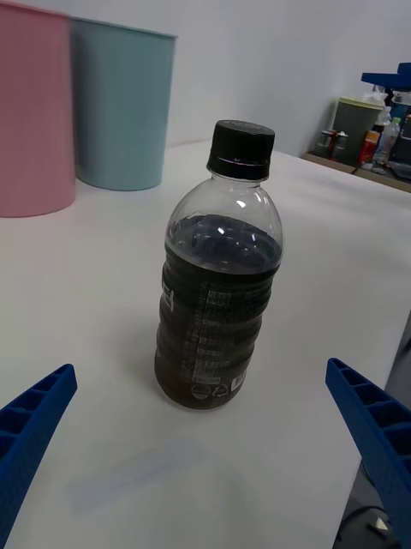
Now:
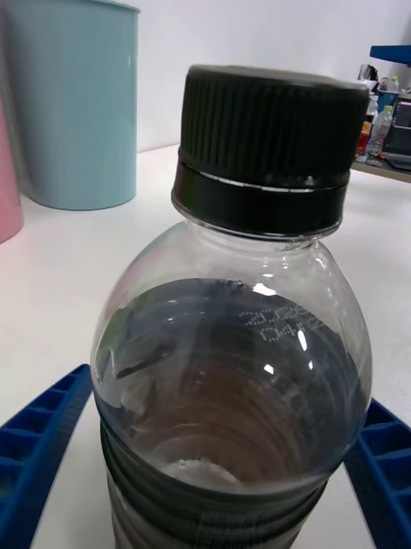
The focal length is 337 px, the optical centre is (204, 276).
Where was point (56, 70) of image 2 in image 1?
[113, 81]
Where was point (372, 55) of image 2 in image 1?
[363, 80]
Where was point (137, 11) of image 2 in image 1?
[175, 38]
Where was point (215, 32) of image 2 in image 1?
[237, 46]
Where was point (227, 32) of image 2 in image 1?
[247, 46]
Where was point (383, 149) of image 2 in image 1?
[389, 158]
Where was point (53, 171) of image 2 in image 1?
[101, 158]
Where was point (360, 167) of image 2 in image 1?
[365, 174]
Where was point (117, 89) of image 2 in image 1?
[156, 97]
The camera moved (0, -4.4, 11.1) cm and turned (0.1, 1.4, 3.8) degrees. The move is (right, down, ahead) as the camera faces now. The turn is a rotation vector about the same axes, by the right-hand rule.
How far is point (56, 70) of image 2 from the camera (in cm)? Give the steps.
Match in image 1: (113, 81)
Lens distortion: small
Corrected for the turn = (113, 81) rotated by (-0.1, -1.4, -3.8) degrees = (91, 87)
Disparity in x = 91 - 56 = 35 px
Pixels from centre = 91 - 204 = -113 px
Depth = (focal length * move right - pixels from centre * move ahead) / disparity = (337 * 0 - (-113) * 11.1) / 35 = (0 - (-1254.3)) / 35 = 1254.3 / 35 = 35.8 cm
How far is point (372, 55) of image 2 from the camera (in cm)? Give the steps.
Match in image 1: (363, 80)
Lens distortion: small
Corrected for the turn = (363, 80) rotated by (-0.1, -1.4, -3.8) degrees = (340, 73)
Disparity in x = 340 - 372 = -32 px
Pixels from centre = 340 - 204 = 136 px
Depth = (focal length * move right - pixels from centre * move ahead) / disparity = (337 * 0 - 136 * 11.1) / (-32) = (0 - 1509.6) / (-32) = -1509.6 / (-32) = 47.2 cm
